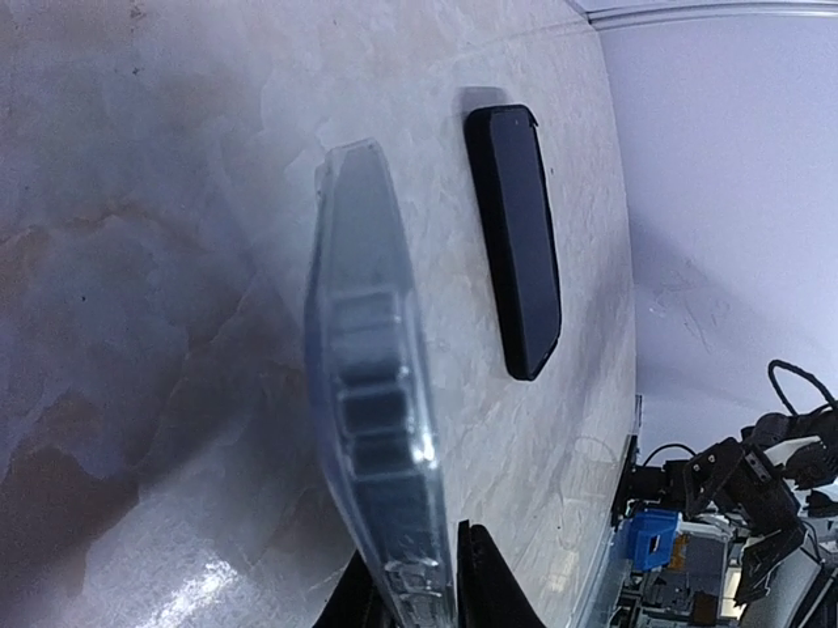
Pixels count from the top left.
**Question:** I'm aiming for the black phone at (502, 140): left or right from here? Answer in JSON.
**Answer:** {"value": "right"}

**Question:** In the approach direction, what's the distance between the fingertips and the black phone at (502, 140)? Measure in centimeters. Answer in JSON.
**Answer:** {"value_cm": 17.0}

